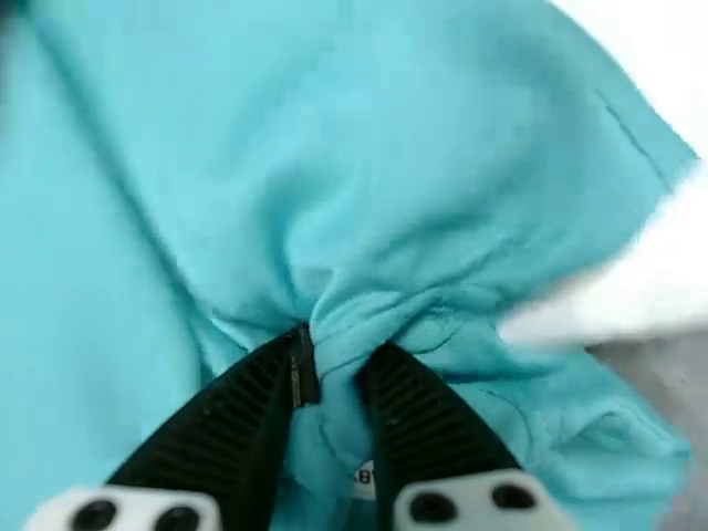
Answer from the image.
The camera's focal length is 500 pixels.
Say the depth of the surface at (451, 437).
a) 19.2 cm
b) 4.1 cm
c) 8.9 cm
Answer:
c)
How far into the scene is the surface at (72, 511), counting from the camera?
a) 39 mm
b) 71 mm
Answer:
b)
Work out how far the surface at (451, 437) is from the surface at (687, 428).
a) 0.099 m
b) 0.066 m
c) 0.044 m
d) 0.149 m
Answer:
a)
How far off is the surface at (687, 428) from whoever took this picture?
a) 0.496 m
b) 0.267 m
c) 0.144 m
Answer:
c)
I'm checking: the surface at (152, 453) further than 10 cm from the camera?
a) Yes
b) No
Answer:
b)
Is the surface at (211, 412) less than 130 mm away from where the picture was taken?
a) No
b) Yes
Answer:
b)
